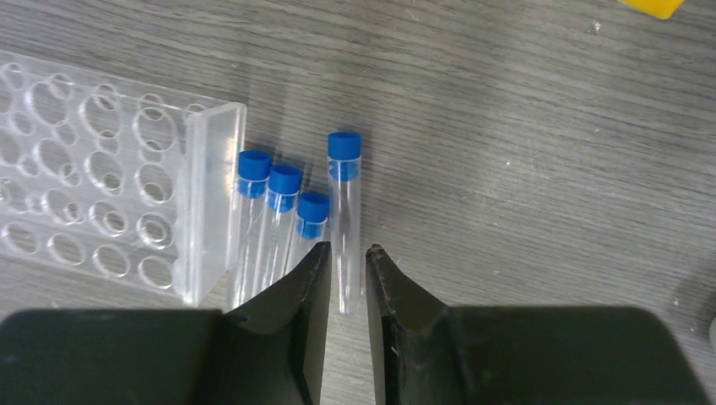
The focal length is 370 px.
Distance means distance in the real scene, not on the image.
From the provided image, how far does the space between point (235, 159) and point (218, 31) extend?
48 mm

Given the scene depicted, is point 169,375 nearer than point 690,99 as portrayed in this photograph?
Yes

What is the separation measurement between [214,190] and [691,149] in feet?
0.58

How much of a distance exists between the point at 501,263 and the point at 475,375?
139 millimetres

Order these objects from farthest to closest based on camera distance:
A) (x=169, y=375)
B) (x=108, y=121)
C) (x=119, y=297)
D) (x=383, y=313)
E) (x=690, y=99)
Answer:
(x=119, y=297)
(x=108, y=121)
(x=690, y=99)
(x=383, y=313)
(x=169, y=375)

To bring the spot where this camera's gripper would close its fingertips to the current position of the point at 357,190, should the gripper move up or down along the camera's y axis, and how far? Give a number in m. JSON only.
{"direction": "up", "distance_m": 0.025}

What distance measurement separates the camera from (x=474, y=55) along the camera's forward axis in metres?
0.13

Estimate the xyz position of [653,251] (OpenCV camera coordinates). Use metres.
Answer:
(0.124, 0.019, 0.149)

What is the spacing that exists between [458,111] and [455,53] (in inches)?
0.81

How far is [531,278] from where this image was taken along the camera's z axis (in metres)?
0.16

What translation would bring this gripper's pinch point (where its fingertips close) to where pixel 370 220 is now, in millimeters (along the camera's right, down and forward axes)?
(10, -12, 9)

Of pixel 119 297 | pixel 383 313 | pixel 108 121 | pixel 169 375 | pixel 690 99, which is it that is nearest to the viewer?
pixel 169 375

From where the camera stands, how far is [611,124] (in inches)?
5.22

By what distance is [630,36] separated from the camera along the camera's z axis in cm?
12.1

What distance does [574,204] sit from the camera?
0.477ft

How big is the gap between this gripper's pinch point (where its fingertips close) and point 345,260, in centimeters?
1.6

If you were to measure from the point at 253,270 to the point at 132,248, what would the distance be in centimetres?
5.9

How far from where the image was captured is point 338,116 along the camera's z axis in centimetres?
14.3

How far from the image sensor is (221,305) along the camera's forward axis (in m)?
0.19

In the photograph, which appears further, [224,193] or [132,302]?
[132,302]

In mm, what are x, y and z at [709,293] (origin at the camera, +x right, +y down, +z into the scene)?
(150, 36, 153)

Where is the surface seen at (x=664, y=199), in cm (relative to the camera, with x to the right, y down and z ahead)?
(12.1, -0.3, 14.0)

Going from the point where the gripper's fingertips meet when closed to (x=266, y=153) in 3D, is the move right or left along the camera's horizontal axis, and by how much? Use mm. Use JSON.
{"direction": "left", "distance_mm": 33}

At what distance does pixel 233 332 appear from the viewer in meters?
0.04

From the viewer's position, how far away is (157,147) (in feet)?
0.50

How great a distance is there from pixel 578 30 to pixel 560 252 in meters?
0.09

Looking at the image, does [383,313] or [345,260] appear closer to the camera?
[383,313]
